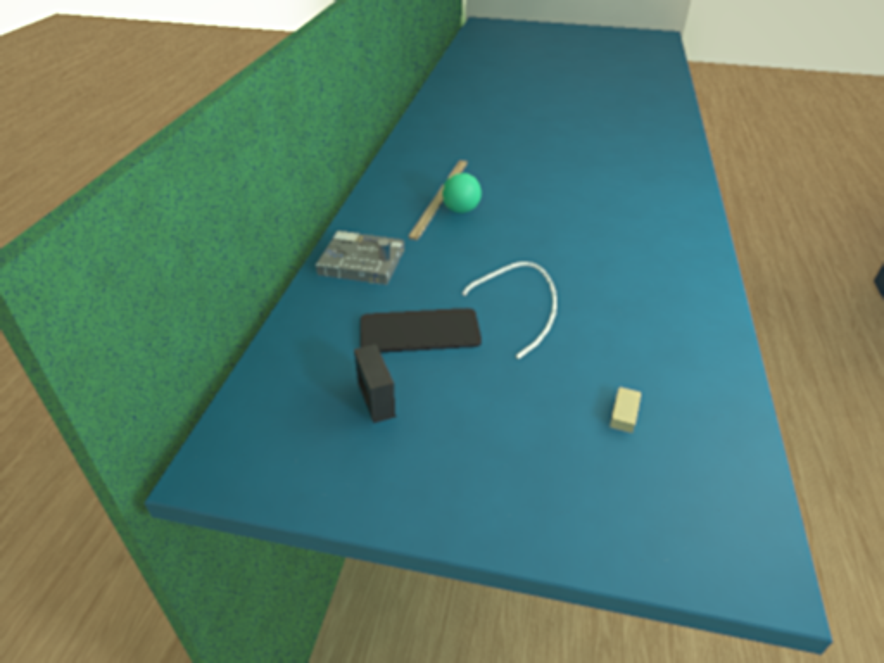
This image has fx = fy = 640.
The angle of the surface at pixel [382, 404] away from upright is 0°.
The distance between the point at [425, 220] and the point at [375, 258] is 15.6 cm.
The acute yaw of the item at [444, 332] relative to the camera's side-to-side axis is 6°.
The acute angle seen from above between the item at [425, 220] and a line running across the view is 72°.
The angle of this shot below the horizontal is 40°.
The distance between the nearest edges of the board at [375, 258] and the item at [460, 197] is 12.5 cm.
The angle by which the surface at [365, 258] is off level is 4°.
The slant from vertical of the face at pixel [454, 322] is 90°.
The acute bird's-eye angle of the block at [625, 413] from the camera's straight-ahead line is 20°.
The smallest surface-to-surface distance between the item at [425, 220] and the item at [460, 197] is 1.6 cm.
